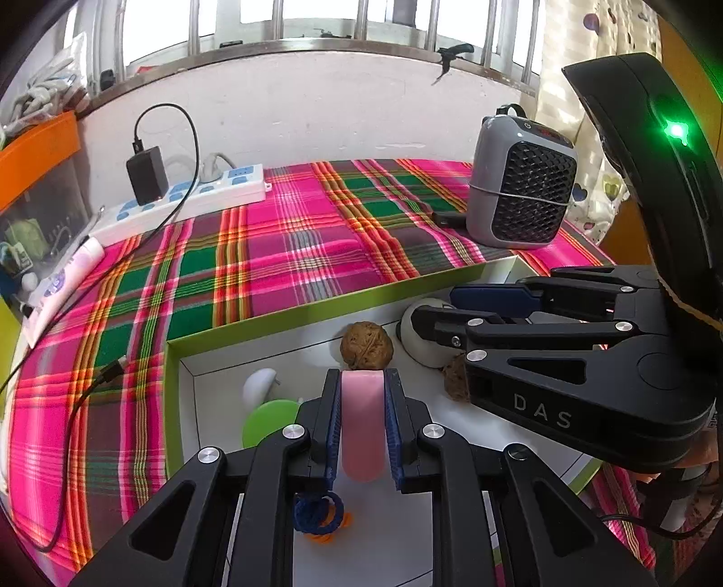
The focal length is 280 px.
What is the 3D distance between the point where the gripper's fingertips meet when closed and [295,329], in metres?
0.045

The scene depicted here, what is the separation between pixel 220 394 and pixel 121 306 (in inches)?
5.60

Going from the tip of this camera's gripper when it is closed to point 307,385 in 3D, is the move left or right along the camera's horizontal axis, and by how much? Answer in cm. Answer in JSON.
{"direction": "left", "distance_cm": 2.9}

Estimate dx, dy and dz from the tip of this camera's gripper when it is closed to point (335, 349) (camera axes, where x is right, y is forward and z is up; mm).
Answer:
(-15, 31, 10)

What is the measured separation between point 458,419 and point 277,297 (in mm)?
141

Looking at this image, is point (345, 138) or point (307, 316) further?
point (345, 138)

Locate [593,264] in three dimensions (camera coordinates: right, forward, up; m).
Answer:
(0.296, 0.261, 0.054)

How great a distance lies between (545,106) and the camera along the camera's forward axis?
39.5 centimetres

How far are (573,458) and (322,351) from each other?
6.72 inches

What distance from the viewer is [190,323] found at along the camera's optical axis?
16.8 cm

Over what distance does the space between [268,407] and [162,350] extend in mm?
104

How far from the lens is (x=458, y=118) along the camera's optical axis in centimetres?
44.4

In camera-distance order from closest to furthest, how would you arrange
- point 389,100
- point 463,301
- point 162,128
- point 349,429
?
point 349,429, point 463,301, point 162,128, point 389,100

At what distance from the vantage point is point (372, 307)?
159 mm

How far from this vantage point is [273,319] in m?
0.135

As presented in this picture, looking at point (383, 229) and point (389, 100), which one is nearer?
point (383, 229)

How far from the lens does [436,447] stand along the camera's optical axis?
0.227ft

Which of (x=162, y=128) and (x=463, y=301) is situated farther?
(x=162, y=128)

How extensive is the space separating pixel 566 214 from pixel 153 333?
2.775 ft

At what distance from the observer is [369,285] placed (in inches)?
7.96

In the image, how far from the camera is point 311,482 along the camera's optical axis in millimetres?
62

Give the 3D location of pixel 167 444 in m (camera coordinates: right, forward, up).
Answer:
(-0.079, 0.083, -0.056)

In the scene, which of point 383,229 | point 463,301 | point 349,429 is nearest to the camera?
point 349,429

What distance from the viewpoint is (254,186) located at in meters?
0.278

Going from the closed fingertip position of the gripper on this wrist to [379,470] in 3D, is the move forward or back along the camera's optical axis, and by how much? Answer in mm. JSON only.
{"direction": "back", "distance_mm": 26}

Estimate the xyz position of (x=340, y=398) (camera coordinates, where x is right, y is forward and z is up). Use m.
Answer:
(-0.008, 0.100, -0.035)

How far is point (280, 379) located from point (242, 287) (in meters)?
0.085
